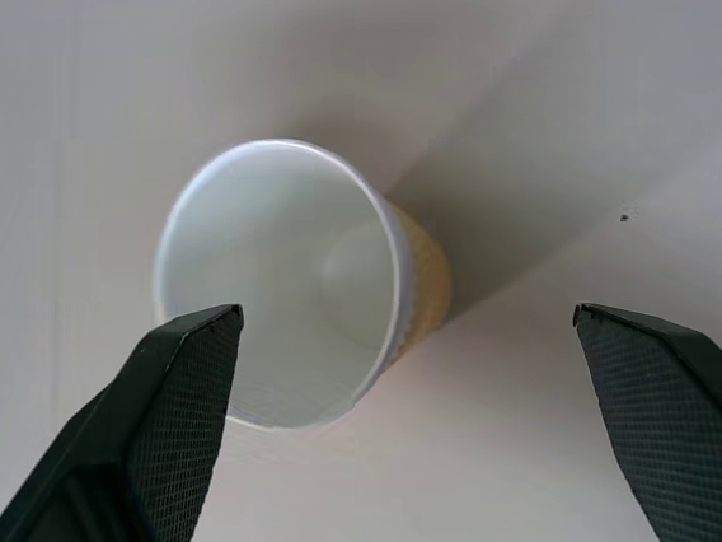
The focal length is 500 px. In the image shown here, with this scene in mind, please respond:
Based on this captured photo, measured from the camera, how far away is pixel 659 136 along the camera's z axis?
6.43 inches

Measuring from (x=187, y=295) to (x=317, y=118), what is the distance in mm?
106

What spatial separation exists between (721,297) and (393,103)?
5.19 inches

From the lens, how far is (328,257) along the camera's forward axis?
0.637 ft

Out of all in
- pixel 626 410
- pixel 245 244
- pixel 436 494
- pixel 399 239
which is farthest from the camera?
pixel 436 494

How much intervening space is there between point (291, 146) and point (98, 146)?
0.656ft

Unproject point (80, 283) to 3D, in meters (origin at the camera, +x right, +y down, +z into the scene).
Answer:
(-0.160, 0.007, 0.283)

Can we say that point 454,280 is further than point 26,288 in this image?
No

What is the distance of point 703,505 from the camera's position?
6.6cm

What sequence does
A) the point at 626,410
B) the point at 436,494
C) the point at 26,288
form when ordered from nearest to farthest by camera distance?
the point at 626,410, the point at 436,494, the point at 26,288

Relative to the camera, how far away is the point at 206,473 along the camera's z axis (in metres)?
0.081

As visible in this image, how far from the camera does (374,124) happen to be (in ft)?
0.665

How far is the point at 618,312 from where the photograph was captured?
0.094 m

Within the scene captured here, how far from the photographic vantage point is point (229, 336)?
96mm

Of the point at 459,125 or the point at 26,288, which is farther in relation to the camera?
the point at 26,288

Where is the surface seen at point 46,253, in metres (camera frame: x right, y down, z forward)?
(-0.188, -0.010, 0.295)

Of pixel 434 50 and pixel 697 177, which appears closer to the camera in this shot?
pixel 697 177

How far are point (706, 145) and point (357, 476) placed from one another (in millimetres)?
173

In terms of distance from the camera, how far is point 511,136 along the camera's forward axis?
182 mm

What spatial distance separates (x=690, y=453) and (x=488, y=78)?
150 mm

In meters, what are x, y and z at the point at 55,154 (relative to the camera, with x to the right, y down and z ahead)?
(-0.178, -0.068, 0.288)

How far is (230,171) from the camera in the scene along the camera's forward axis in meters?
0.135

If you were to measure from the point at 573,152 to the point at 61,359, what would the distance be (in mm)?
293
